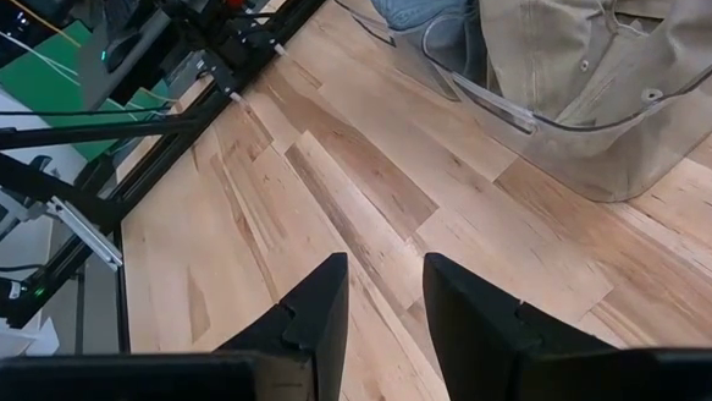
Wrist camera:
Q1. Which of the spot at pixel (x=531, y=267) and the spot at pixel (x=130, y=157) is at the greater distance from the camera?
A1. the spot at pixel (x=130, y=157)

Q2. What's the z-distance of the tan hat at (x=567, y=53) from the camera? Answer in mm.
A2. ~286 millimetres

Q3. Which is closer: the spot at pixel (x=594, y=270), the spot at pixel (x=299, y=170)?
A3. the spot at pixel (x=594, y=270)

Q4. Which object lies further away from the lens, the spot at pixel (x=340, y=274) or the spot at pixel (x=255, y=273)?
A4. the spot at pixel (x=255, y=273)

